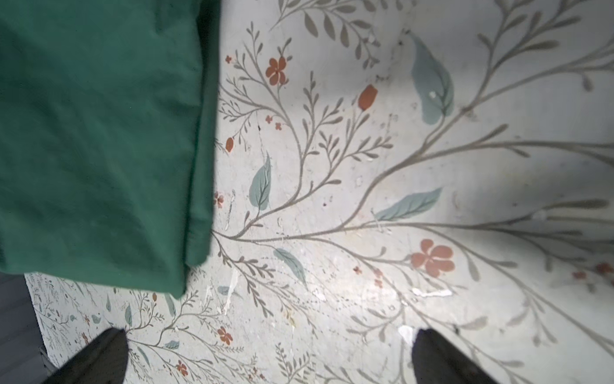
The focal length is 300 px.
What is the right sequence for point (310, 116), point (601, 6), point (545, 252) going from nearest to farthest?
point (601, 6) → point (545, 252) → point (310, 116)

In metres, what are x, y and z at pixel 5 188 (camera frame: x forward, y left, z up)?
(0.168, 0.195, 0.002)

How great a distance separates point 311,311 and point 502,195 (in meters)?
0.109

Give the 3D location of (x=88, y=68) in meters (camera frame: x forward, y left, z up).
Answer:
(0.153, 0.126, 0.067)

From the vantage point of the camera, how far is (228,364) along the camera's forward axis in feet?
0.749

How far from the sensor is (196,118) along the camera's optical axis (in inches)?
6.48

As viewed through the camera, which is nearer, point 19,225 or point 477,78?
point 477,78

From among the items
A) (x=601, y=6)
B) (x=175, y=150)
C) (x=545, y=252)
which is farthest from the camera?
(x=175, y=150)

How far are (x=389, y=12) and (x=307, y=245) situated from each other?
108mm

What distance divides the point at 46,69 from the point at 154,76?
6.9cm

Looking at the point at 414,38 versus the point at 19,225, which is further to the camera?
the point at 19,225

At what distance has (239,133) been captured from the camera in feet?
0.541

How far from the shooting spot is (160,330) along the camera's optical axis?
27.3 cm

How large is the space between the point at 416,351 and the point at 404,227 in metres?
0.046

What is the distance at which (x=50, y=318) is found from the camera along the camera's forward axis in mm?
475

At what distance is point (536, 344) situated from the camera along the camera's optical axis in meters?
0.122

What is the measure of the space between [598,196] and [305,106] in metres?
0.106

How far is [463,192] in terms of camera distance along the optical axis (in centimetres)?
12.0

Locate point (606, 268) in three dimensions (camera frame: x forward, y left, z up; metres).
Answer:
(0.107, -0.093, -0.022)

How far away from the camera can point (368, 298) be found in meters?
0.152

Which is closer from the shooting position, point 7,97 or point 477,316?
point 477,316

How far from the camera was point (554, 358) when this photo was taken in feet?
0.396

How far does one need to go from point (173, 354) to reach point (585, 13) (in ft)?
1.086
